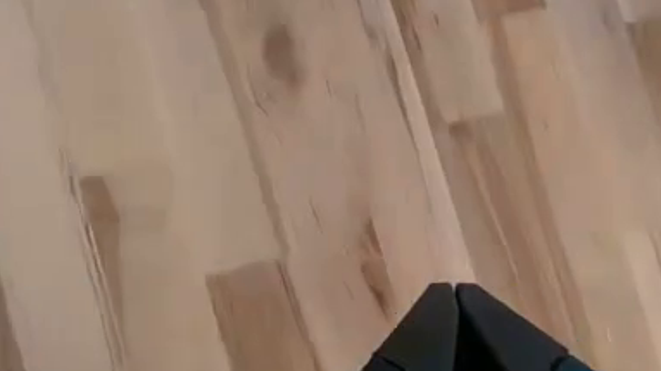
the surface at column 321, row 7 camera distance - 0.31 m
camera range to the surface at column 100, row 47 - 0.30 m
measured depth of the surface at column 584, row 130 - 0.30 m
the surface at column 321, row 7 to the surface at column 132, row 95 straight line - 0.11 m
